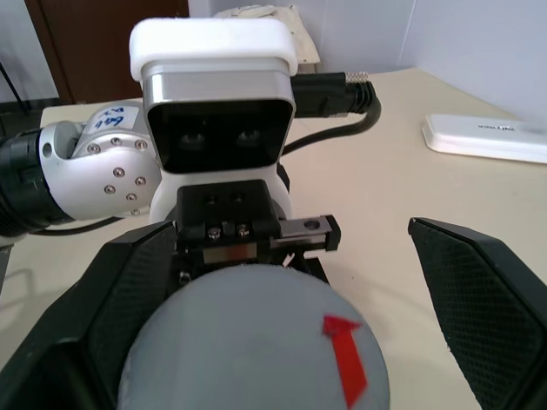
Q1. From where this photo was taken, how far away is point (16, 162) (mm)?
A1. Point (16, 162) sits about 169 millimeters away.

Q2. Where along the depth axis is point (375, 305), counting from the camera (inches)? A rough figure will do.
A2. The camera is 11 inches from point (375, 305).

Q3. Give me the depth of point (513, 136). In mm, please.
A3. About 484 millimeters from the camera.

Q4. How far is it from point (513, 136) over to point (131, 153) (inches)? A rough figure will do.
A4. roughly 21 inches

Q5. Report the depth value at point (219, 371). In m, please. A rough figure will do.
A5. About 0.06 meters from the camera.

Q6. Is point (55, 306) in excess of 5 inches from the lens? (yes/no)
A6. no

